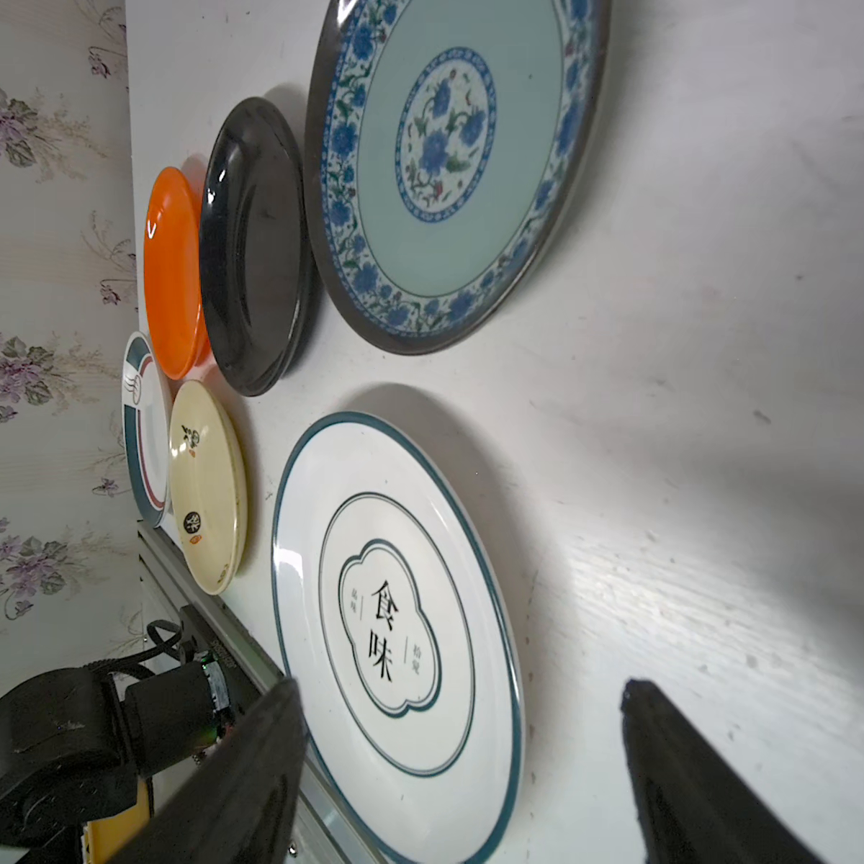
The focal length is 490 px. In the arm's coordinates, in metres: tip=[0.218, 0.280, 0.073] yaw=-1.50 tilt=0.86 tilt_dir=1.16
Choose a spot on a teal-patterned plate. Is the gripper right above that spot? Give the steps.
Teal-patterned plate: pixel (451, 88)
Going straight down, the gripper lands at: (625, 595)
Error right in the image ~ -0.070 m
Error up in the image ~ 0.156 m
Image right, in the arm's axes = (cos(yaw), sin(yaw)) = (cos(-1.50), sin(-1.50)) = (0.071, -0.997)
Image up, in the arm's axes = (-sin(yaw), cos(yaw)) = (0.997, 0.071)
Move = error right * image right + error up * image up = -0.070 * (0.071, -0.997) + 0.156 * (0.997, 0.071) = (0.151, 0.081) m
Goal = tip + move = (0.218, 0.280) + (0.151, 0.081) = (0.369, 0.361) m
Length of the move = sqrt(0.151**2 + 0.081**2) = 0.171 m
Lined up (within 0.02 m)? 0.171 >= 0.02, so no
